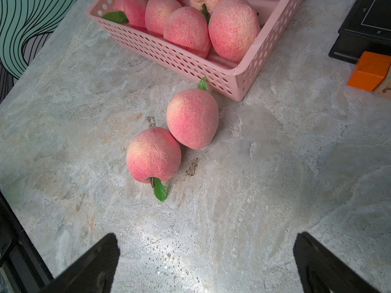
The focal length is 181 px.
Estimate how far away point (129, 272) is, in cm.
25.7
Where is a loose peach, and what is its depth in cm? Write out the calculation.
Location: (193, 118)
Edges: (180, 142), (206, 91)
Apparent span = √((206 − 180)² + (142 − 91)²) = 57 px
Physical span ≈ 7.3 cm
Distance = focal length × physical span ÷ apparent span = 181 × 7.3 ÷ 57 = 23.2 cm
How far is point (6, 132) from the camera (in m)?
0.452
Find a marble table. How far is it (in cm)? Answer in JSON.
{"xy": [303, 161], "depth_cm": 23.0}
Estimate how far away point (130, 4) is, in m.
0.329
